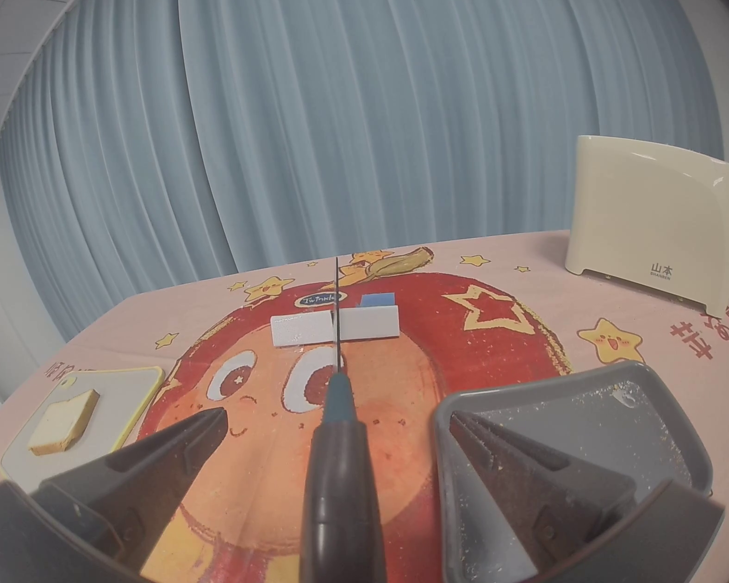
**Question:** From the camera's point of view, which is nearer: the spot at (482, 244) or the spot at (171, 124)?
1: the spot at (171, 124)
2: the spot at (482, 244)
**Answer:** 2

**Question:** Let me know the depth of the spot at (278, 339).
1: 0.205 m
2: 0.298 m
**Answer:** 1

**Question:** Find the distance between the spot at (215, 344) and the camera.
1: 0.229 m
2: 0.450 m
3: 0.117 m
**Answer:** 1

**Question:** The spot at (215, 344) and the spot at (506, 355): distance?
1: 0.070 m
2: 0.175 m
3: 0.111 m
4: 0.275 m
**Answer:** 4

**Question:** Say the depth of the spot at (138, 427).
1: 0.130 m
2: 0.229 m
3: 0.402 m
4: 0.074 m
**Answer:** 1

